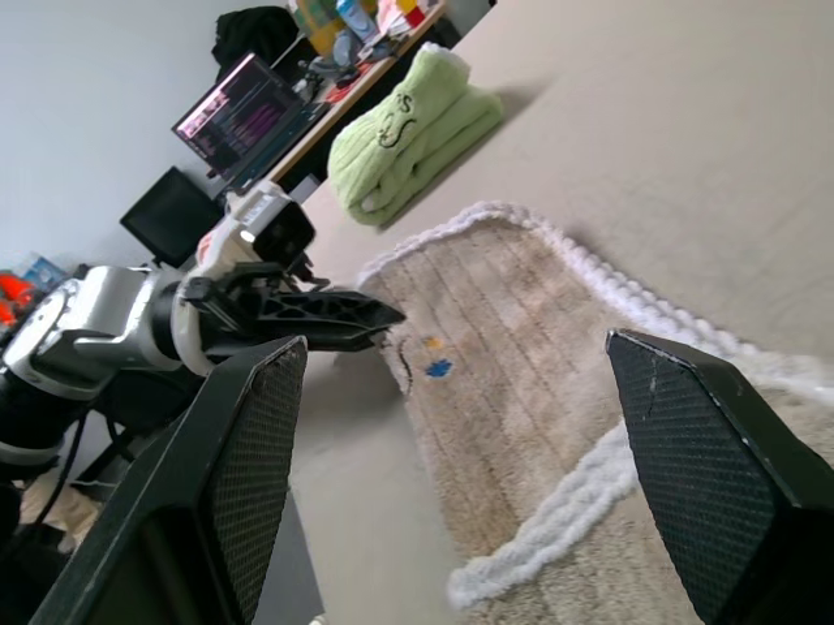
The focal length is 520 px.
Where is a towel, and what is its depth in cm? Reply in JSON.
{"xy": [400, 143], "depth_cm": 42.1}
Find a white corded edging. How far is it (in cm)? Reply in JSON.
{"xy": [603, 475], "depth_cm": 16.1}
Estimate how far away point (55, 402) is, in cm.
31.5
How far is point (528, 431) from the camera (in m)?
0.19
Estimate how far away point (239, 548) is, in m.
0.06
